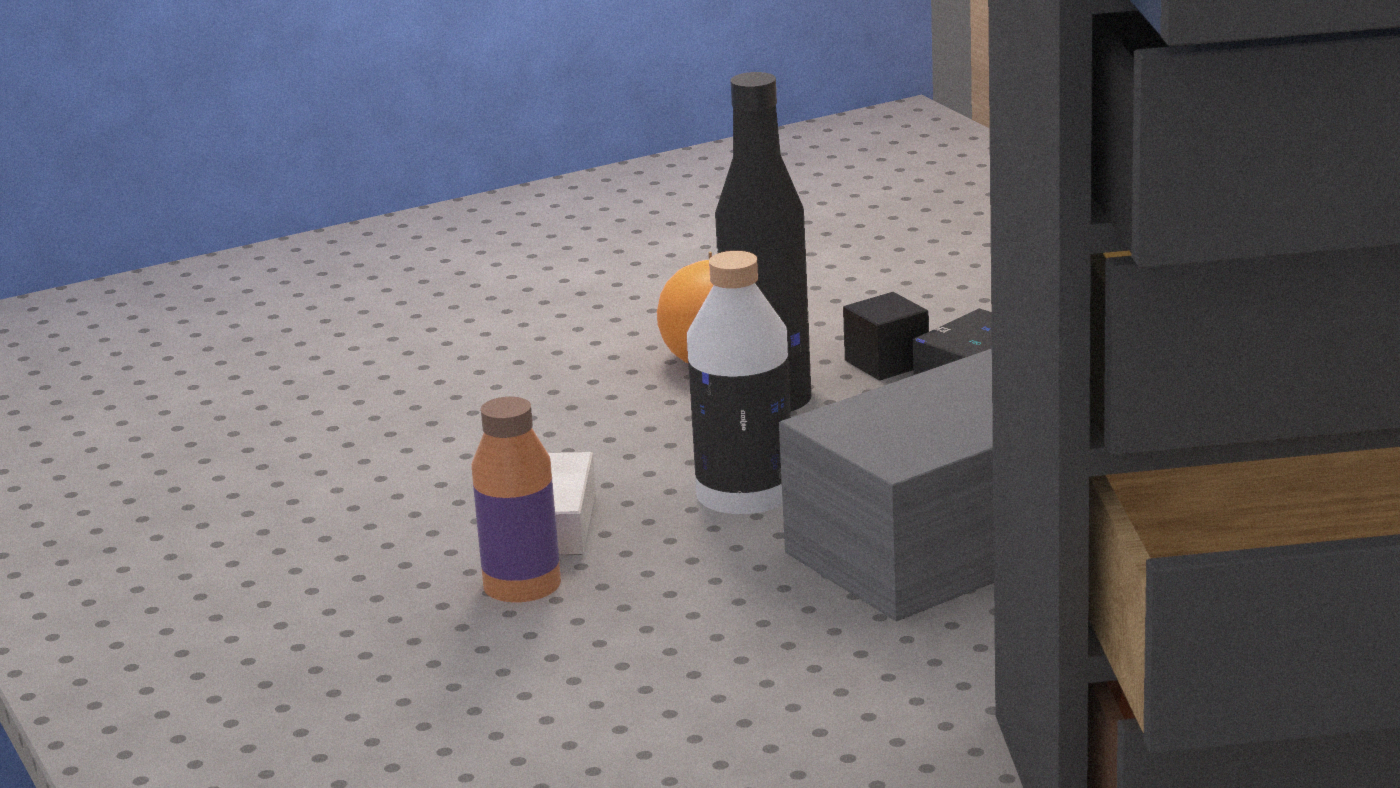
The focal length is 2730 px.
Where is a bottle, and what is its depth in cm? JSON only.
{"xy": [514, 505], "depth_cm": 162.1}
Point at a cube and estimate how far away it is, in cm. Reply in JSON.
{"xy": [883, 334], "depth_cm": 189.8}
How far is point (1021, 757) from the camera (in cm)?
143.3
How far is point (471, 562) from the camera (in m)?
1.698
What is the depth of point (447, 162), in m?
2.275
